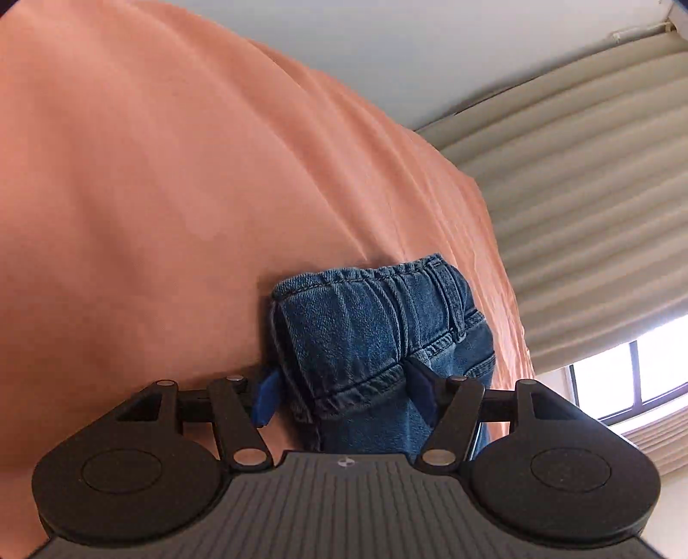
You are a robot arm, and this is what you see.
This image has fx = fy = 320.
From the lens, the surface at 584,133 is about 105.4 cm away.
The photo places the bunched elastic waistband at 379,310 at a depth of 14.9 cm.
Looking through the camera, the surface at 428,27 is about 65.1 cm away.
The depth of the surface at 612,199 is 106.4 cm.
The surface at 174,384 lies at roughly 8.8 cm from the camera.
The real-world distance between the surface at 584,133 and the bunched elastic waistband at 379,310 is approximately 156.1 cm.
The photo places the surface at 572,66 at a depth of 97.1 cm.
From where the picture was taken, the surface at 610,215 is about 108.8 cm away.
